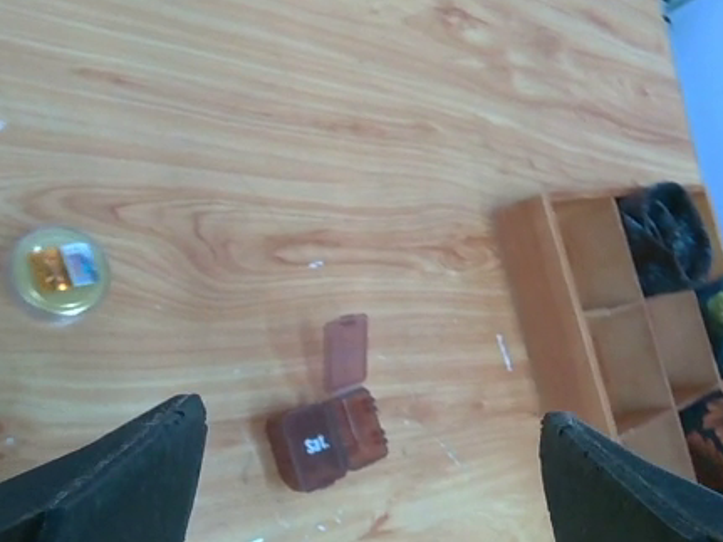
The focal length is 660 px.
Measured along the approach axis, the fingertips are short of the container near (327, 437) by 8.8 cm.
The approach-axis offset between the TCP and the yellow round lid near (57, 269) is 11.0 cm.
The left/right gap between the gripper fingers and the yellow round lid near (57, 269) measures 13.2 cm left.
